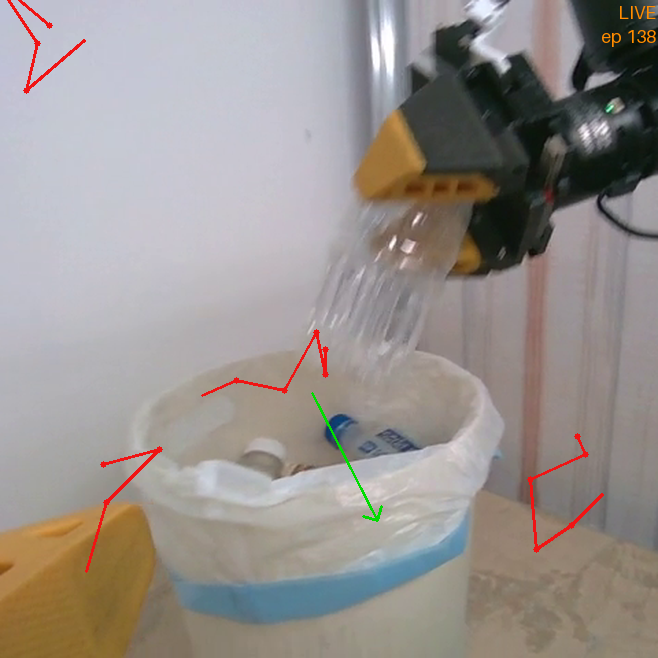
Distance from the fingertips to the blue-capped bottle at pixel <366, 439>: 0.393m.
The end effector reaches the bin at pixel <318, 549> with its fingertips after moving 0.053m to the left, 0.173m down and 0.145m forward.
